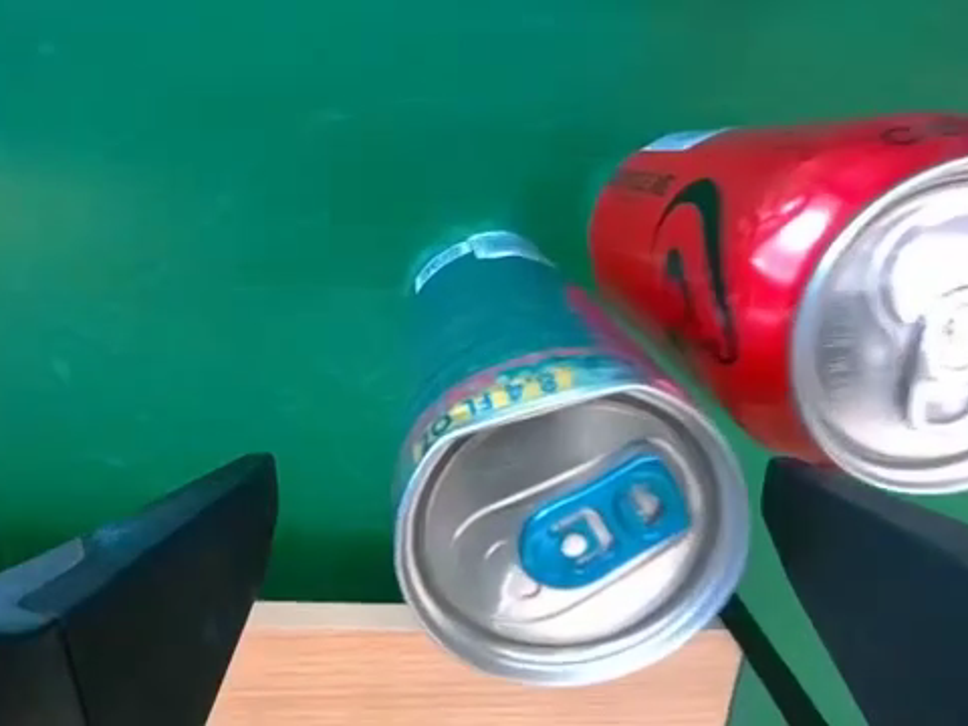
(1) In the image, going from the red can at pixel (x=821, y=303) to the teal can at pixel (x=569, y=535), is the direction up or down?
Solution: down
(2) Lateral avoidance of the red can at pixel (x=821, y=303): which direction should the gripper move?
Solution: left
(3) Given that the red can at pixel (x=821, y=303) won't move, must the teal can at pixel (x=569, y=535) go left or right to reach it?
Solution: right
